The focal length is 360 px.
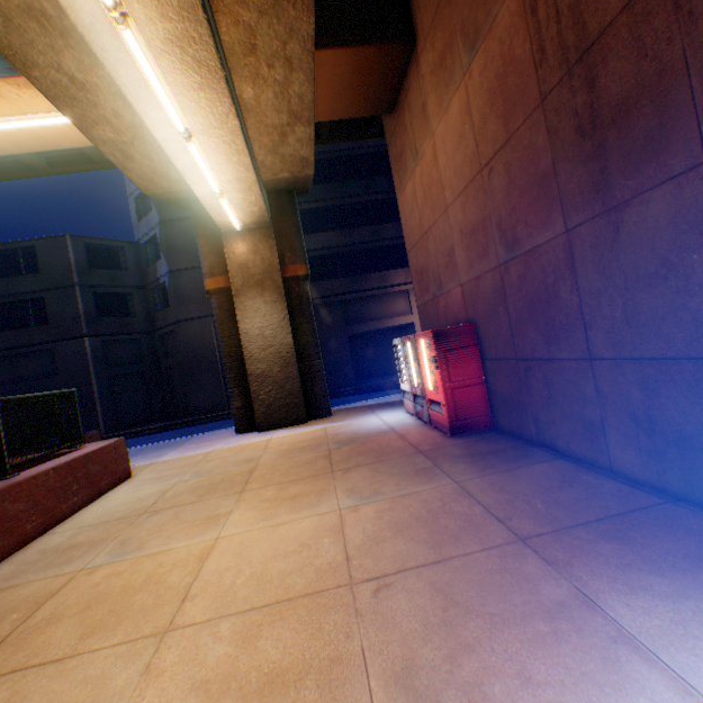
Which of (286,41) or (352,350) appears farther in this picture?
(352,350)

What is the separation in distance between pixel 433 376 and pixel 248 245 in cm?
694

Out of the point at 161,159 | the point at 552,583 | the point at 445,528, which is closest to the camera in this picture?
the point at 552,583

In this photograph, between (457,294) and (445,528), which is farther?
(457,294)

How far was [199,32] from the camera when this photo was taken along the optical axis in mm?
4510

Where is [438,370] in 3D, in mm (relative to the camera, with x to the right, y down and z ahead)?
(1631, 357, 6760)

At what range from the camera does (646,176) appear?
308 cm

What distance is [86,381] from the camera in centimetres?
2092

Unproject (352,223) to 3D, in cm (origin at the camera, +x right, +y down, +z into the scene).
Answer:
(8, -837, 2340)

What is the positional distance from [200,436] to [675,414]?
12.2 m

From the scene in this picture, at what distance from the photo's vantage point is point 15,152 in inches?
319

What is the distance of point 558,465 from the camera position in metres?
4.57

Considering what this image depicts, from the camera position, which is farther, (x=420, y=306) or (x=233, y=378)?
(x=233, y=378)

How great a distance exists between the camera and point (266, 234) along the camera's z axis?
11000mm

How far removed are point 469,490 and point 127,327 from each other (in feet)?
79.6

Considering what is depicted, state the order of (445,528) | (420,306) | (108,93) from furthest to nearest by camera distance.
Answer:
1. (420,306)
2. (108,93)
3. (445,528)

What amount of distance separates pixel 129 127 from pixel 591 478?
9.33 metres

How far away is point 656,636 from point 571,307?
125 inches

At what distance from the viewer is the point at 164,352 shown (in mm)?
23522

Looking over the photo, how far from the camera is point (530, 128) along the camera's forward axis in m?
4.36

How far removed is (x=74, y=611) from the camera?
336cm

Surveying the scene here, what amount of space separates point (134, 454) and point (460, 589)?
11257 millimetres

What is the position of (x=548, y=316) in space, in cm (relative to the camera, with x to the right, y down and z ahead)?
(257, -46, 467)
